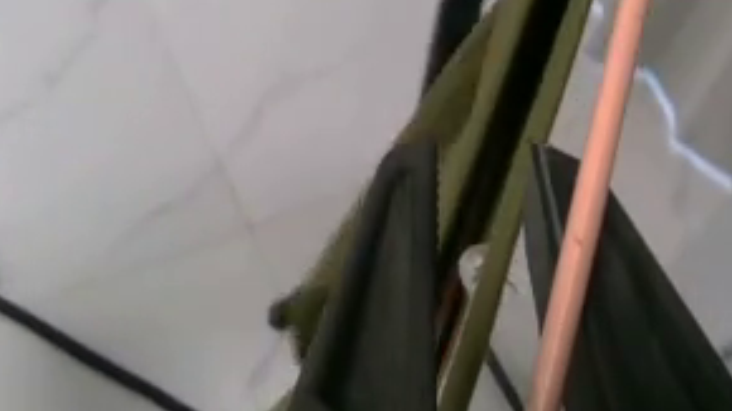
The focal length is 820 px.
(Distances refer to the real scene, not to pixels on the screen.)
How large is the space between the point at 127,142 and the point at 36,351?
1.288ft

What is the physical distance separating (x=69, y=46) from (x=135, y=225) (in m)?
0.407

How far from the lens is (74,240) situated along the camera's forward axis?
4.341 feet

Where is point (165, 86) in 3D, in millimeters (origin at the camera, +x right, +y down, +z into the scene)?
(-363, -217, 1501)

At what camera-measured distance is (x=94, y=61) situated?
1513 mm

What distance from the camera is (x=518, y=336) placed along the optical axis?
4.232ft

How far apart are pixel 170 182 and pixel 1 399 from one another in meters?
0.425

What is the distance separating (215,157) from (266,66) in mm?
225

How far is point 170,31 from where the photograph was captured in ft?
5.151

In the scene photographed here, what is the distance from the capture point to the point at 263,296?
130.8cm

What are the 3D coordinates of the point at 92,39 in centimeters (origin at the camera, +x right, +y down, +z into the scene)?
(-50.8, -31.2, 154.1)

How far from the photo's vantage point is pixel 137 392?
47.47 inches

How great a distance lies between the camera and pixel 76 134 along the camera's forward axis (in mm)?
1427

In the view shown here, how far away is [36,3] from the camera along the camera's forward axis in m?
1.569

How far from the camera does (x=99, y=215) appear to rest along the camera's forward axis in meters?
1.351

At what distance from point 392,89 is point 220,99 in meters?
0.319

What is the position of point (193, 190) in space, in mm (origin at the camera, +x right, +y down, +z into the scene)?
(-290, -27, 1395)

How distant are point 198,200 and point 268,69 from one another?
0.311 metres
